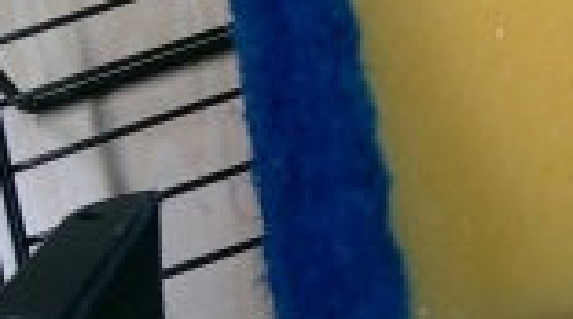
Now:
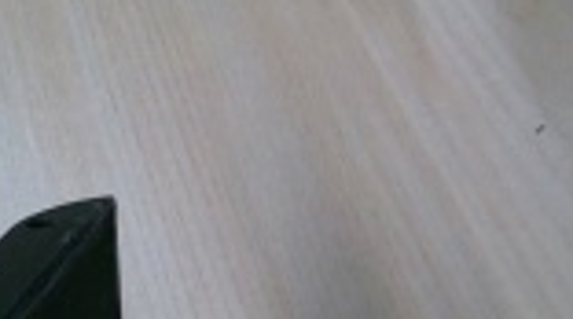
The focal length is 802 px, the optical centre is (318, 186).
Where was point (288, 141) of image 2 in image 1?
out of view
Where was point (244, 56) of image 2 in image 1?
out of view
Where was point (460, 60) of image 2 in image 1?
out of view
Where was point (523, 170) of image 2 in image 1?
out of view
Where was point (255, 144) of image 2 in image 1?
out of view
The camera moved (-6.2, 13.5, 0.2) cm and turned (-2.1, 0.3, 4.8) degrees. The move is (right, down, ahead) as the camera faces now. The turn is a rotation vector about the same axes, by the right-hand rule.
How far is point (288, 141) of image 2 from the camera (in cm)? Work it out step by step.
Match in image 1: out of view, so can't triangulate
Depth by eye ~ 16.7 cm
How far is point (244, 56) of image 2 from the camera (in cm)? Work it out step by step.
Match in image 1: out of view, so can't triangulate
Depth by eye ~ 17.5 cm
